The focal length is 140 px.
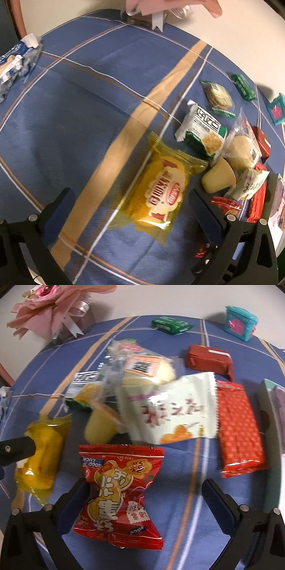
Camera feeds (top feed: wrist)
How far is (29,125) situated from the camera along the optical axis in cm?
14.5

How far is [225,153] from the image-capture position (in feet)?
0.540

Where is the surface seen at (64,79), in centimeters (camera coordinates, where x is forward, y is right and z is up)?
(18.0, -12.7, 10.8)

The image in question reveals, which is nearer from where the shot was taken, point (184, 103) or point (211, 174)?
point (211, 174)

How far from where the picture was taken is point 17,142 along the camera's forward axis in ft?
0.438

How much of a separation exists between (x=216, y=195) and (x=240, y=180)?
0.044 m

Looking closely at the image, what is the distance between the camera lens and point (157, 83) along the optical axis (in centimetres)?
20.7

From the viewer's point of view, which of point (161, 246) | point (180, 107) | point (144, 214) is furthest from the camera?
point (180, 107)

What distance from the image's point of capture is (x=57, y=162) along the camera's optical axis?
14.0 centimetres

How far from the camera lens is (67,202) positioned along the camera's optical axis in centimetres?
8.2

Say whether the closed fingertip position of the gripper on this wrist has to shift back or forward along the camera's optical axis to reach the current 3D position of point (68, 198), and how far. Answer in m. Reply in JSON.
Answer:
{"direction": "back", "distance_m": 0.044}

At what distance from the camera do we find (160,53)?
24.2cm

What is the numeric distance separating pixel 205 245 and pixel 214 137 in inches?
6.27

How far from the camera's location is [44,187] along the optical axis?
12.7 centimetres

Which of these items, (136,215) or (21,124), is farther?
(21,124)

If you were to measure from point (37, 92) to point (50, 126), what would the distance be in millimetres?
83

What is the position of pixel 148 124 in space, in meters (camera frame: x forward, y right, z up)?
(0.178, 0.008, 0.024)

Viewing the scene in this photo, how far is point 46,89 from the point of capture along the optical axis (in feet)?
0.552

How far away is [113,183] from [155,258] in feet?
0.381

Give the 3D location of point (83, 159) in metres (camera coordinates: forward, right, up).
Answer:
(0.148, -0.071, -0.020)

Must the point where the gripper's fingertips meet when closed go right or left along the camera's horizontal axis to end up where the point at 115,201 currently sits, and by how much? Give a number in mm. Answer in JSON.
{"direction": "left", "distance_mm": 19}

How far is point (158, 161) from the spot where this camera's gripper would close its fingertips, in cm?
3.6

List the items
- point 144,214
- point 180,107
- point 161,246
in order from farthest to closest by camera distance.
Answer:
point 180,107 > point 161,246 > point 144,214

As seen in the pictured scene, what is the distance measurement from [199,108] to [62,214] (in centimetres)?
19.8

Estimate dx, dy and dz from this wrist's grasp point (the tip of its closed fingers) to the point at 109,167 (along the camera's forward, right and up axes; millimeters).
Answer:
(24, -27, 14)

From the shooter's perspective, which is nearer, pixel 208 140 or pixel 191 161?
pixel 191 161

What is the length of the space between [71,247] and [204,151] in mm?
211
